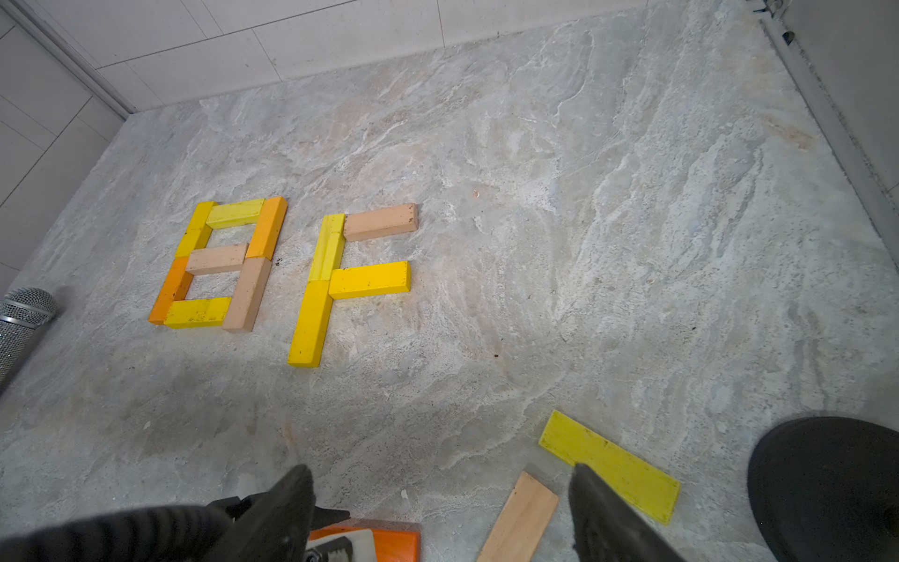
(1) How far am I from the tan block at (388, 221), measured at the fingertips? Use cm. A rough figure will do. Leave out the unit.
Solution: 31
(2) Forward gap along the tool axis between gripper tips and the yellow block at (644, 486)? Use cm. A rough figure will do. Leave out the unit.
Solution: 8
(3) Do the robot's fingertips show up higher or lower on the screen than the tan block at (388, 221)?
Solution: lower
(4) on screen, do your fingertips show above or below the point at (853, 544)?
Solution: above
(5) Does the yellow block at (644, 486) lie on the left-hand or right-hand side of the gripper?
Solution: right
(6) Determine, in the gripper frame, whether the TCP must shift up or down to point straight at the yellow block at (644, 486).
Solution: down
